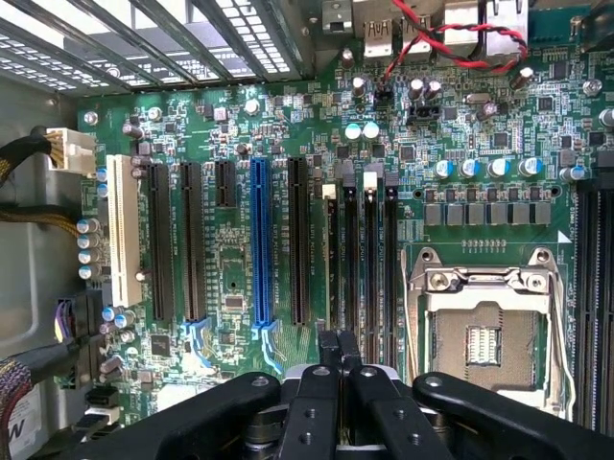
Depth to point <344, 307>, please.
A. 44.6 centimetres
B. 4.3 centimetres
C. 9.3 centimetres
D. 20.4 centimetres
D
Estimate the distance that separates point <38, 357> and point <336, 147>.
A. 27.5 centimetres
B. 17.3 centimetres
B
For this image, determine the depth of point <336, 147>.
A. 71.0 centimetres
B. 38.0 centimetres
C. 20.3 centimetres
C
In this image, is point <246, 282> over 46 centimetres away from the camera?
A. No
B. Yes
A
